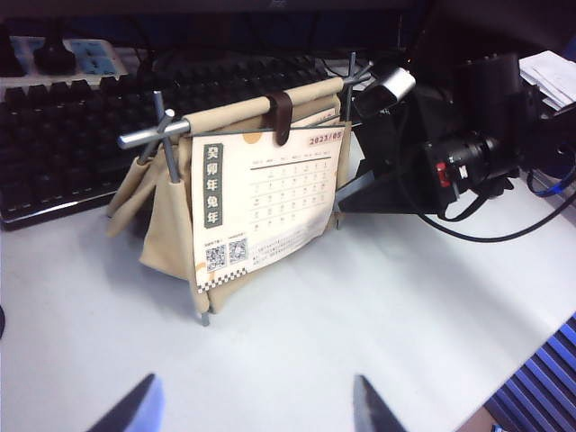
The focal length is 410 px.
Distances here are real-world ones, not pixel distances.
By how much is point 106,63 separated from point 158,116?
27.9cm

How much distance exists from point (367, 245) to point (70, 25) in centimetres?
42.3

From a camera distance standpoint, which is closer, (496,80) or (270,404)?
(270,404)

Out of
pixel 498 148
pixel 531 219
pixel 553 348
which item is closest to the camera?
pixel 498 148

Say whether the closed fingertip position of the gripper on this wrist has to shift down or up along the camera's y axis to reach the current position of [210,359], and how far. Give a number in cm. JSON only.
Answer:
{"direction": "down", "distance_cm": 6.9}

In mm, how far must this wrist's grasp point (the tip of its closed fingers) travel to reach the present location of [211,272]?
213

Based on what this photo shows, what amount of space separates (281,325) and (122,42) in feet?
1.33

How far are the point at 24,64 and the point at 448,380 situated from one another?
51.0 centimetres

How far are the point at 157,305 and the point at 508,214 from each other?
483mm

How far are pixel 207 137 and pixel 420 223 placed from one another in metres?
0.32

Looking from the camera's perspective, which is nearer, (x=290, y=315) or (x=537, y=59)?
(x=290, y=315)

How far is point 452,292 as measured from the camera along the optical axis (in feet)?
1.42

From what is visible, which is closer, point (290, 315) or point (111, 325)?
point (111, 325)

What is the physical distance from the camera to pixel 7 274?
0.996ft

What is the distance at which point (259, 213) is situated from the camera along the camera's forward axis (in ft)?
1.06

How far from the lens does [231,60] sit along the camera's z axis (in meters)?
0.55

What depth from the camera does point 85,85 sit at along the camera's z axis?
1.353ft

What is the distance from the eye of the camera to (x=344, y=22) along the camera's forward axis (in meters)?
0.67

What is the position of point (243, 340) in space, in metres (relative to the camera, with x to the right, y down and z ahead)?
(-0.041, 0.098, 0.325)

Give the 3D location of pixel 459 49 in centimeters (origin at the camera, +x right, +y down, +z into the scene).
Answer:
(27.4, -28.2, 68.8)

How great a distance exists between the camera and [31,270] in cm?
31.2

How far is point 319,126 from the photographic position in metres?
0.34

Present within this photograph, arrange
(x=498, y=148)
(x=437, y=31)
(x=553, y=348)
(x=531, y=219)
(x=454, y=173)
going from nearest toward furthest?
(x=454, y=173), (x=498, y=148), (x=531, y=219), (x=437, y=31), (x=553, y=348)

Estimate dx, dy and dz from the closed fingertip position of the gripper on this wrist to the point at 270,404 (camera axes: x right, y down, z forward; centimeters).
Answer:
(-0.9, 9.8, 20.3)

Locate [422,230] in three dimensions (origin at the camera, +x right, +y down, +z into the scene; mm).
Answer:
(152, 16, 490)

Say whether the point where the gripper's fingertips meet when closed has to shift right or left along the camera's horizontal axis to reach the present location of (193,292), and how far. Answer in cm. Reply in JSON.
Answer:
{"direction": "left", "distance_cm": 6.4}

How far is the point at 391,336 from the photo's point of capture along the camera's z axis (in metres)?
0.37
